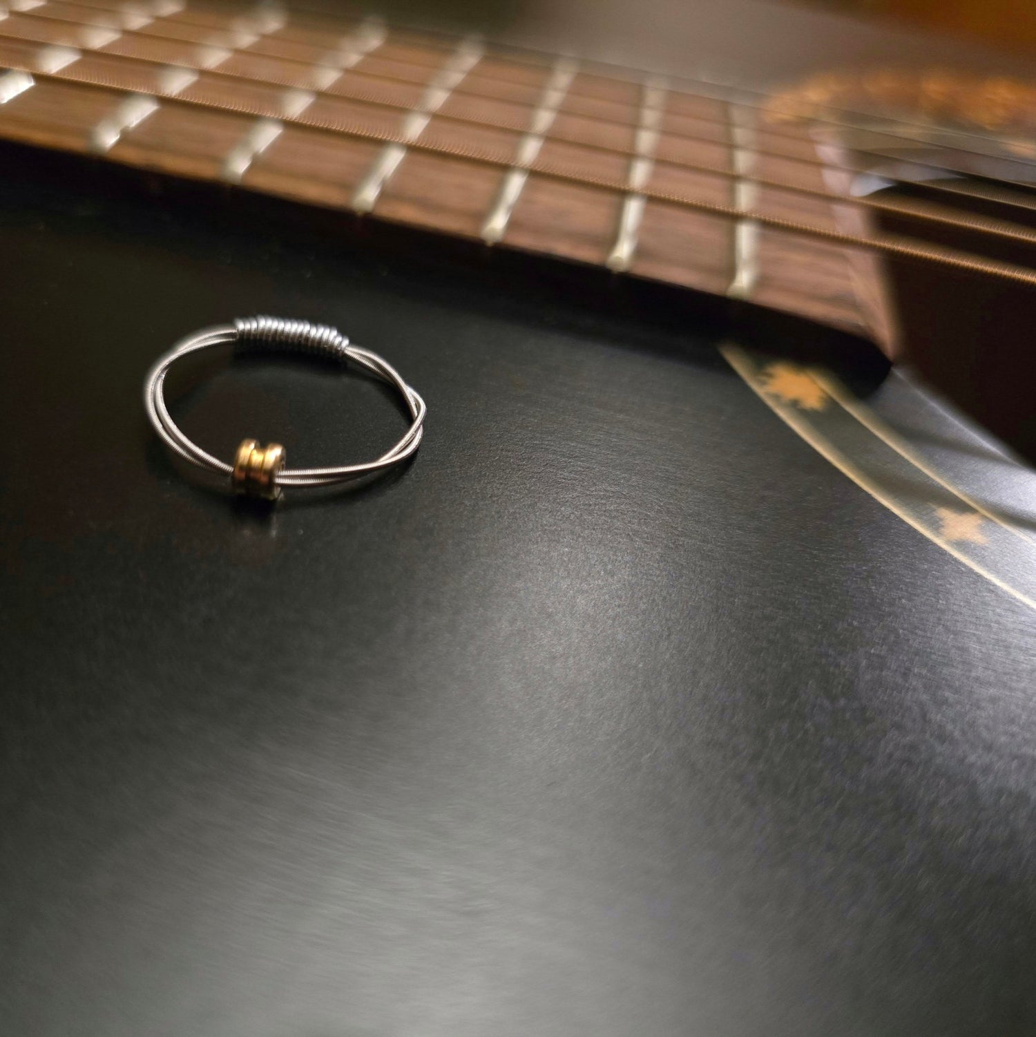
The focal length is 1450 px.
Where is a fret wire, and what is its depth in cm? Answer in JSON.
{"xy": [744, 204], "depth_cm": 14.8}
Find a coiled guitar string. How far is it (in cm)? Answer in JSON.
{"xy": [295, 343], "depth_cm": 12.5}
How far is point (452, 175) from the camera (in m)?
0.142
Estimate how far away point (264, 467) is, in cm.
11.1
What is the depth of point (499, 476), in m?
0.120
